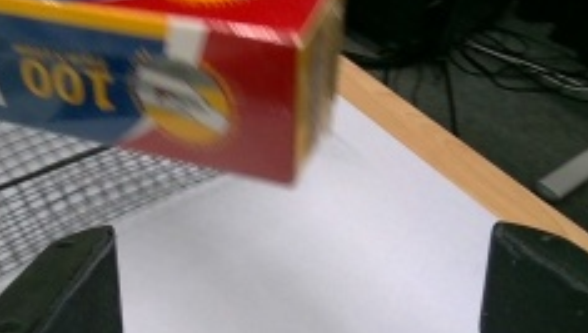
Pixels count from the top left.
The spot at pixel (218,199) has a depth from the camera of 0.418 m.
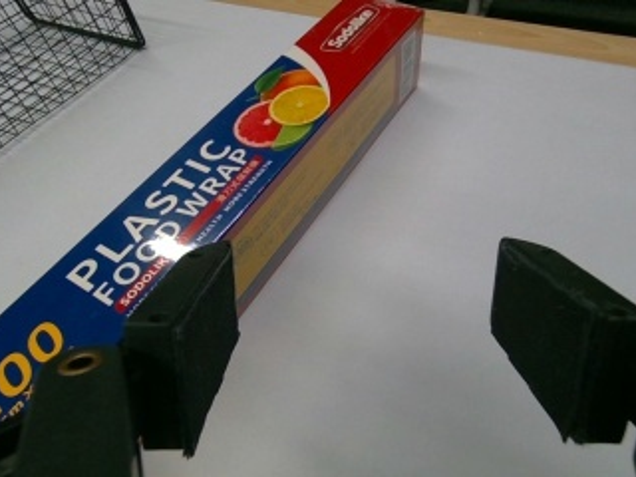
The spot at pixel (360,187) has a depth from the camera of 0.241 m.
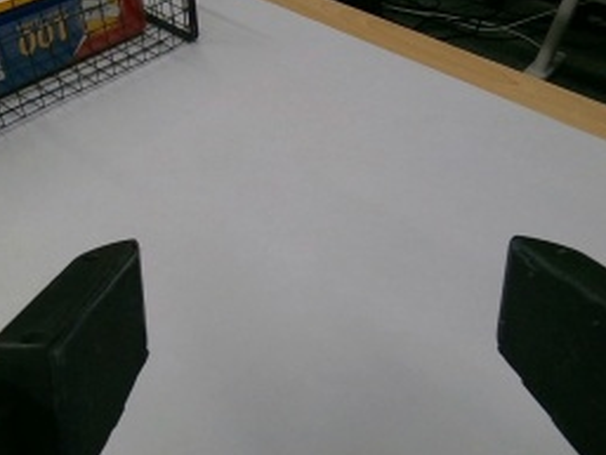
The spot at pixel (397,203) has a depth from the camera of 0.275 m.
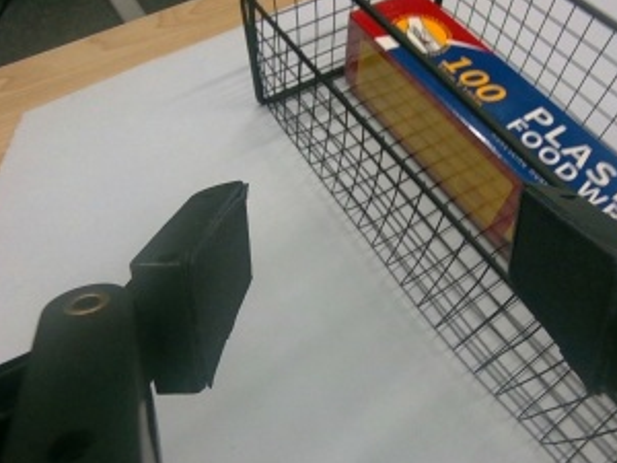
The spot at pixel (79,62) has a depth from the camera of 0.343 m.
